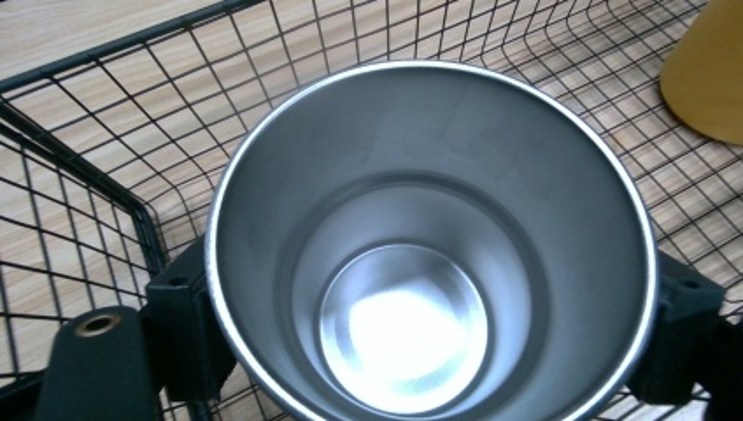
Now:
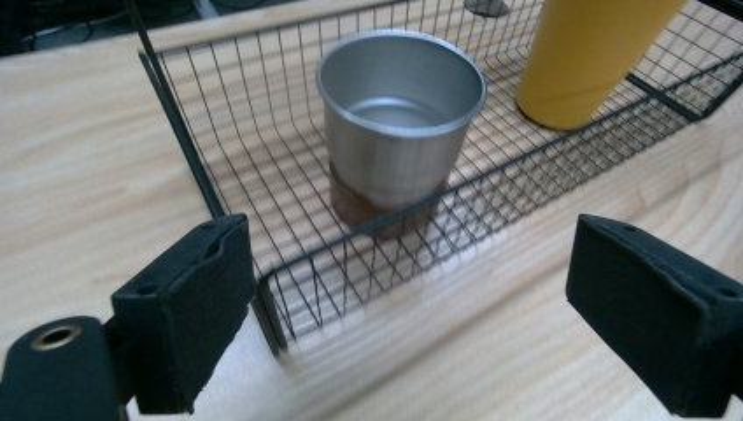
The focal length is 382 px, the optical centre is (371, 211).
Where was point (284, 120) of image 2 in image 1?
hidden
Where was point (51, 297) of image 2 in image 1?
out of view
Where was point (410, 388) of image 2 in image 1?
out of view
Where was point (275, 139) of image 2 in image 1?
hidden
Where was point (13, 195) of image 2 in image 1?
out of view
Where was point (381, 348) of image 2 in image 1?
out of view
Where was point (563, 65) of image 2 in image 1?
out of view
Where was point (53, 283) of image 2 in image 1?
out of view
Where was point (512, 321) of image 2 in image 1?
out of view
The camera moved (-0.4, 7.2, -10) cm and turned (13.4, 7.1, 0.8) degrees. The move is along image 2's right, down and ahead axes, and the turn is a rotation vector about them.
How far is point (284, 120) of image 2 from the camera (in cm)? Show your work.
In image 1: hidden, so can't triangulate
Depth ≈ 27.7 cm
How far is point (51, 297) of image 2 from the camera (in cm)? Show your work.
In image 1: out of view, so can't triangulate
Depth ≈ 19.0 cm
